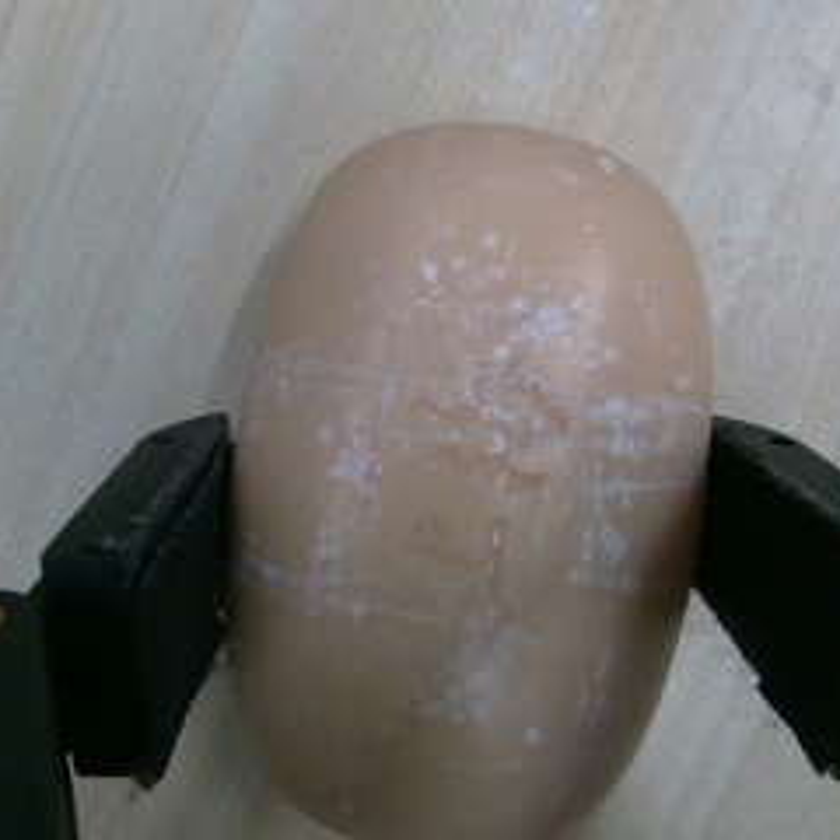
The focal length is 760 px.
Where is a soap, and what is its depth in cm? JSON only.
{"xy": [477, 474], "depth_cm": 7.3}
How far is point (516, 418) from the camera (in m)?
0.074
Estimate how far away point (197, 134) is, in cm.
11.1
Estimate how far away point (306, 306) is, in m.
0.079
